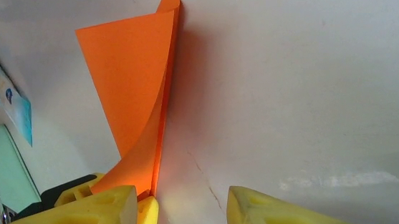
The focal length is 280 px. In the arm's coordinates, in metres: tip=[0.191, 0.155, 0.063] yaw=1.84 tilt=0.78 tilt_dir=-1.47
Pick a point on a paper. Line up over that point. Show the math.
Paper: pixel (133, 81)
Spot straight below the gripper: (263, 143)
Offset right in the picture ≈ -0.086 m
Offset up in the picture ≈ 0.013 m
Picture right, in the arm's axes = (cos(yaw), sin(yaw)) = (cos(1.84), sin(1.84)) = (-0.266, 0.964)
Picture up, in the arm's axes = (-sin(yaw), cos(yaw)) = (-0.964, -0.266)
Move = offset right × picture right + offset up × picture up = -0.086 × (-0.266, 0.964) + 0.013 × (-0.964, -0.266) = (0.010, -0.086) m
Goal = tip + move = (0.191, 0.155) + (0.010, -0.086) = (0.201, 0.069) m
Distance to move = √(0.010² + (-0.086)²) = 0.087 m
Lined up to begin with (within 0.02 m)? 0.087 ≥ 0.02, so no
